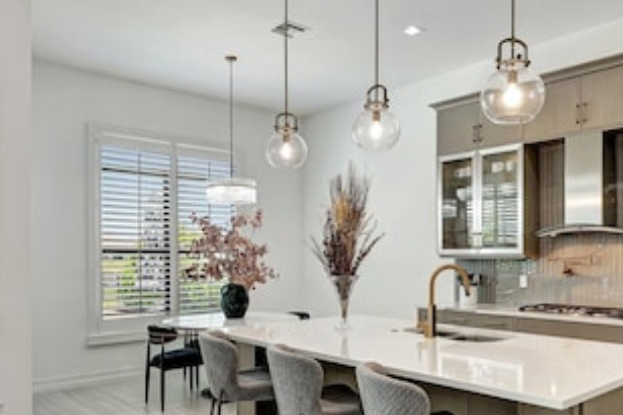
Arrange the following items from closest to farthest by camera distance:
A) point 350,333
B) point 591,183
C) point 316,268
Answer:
point 350,333, point 591,183, point 316,268

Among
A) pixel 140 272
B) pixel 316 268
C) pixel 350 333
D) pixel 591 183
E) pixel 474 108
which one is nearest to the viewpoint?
pixel 350 333

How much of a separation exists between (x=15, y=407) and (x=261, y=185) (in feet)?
14.5

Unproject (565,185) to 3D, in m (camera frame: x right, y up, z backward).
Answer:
(2.09, 0.17, -4.61)

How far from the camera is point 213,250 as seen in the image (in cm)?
513

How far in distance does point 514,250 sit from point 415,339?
2264mm

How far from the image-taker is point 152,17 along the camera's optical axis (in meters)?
4.87

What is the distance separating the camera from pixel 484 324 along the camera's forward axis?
15.5 feet

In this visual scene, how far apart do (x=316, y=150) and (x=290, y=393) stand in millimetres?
5474

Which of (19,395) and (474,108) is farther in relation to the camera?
(474,108)

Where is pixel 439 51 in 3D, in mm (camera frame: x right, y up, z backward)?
(1228, 1448, -5498)

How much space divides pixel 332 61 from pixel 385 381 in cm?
438

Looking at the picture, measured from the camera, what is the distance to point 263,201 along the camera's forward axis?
750cm

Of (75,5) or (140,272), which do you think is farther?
(140,272)

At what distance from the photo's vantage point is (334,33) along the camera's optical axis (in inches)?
201

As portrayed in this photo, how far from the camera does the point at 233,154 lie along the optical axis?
23.8 feet

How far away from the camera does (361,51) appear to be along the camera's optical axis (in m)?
5.53

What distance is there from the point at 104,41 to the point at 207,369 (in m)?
3.54

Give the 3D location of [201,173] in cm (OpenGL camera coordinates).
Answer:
(-129, 38, -702)

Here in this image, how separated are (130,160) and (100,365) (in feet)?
7.27

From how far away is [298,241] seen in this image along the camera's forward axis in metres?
7.80

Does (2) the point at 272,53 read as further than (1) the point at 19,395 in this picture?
Yes

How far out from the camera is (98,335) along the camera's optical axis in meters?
6.07
